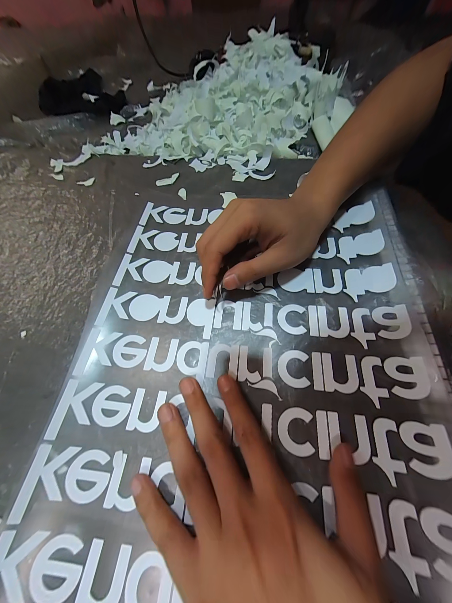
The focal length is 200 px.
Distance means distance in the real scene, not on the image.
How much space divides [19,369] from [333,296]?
31.6 centimetres

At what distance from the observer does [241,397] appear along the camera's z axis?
16.1 cm

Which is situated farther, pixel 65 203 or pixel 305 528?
pixel 65 203

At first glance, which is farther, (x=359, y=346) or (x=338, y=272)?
(x=338, y=272)

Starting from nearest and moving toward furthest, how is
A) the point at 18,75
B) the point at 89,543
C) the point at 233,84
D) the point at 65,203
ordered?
1. the point at 89,543
2. the point at 65,203
3. the point at 233,84
4. the point at 18,75

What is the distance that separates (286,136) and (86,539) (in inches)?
20.66

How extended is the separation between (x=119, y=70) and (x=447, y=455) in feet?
3.056

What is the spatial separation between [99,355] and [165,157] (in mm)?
338

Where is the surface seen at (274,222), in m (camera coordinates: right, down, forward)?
(0.042, -0.068, 0.175)

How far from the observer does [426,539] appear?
12.4 centimetres

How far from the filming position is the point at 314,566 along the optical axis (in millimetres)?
103

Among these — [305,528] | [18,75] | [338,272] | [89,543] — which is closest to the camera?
[305,528]

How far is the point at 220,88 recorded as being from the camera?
1.176 ft

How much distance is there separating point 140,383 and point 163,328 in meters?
0.054

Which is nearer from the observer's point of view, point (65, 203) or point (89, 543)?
point (89, 543)

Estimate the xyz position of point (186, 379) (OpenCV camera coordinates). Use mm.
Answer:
(-33, 66, 171)

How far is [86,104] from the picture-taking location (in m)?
0.440

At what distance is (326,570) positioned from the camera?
0.337 feet

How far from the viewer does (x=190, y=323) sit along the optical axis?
0.206 metres

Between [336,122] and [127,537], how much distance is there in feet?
1.872

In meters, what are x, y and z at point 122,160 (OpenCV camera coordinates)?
(-0.178, -0.242, 0.348)

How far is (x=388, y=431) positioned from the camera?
0.494 feet

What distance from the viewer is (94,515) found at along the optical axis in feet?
0.464
